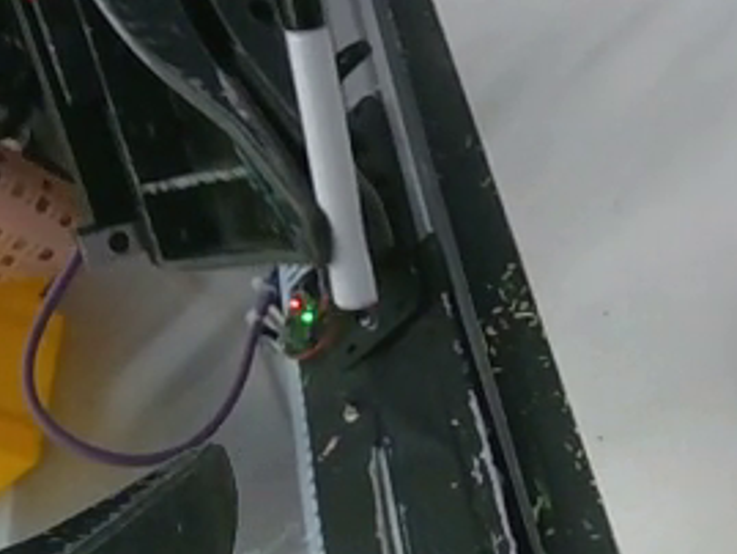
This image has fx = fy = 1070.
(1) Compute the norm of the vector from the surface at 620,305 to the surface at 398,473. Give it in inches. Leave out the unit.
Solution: 5.7
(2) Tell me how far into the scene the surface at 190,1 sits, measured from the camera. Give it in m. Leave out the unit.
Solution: 0.305
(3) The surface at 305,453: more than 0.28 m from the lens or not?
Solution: yes
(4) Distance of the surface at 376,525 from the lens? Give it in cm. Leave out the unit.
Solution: 52.6
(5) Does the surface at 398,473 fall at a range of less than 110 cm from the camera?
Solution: yes
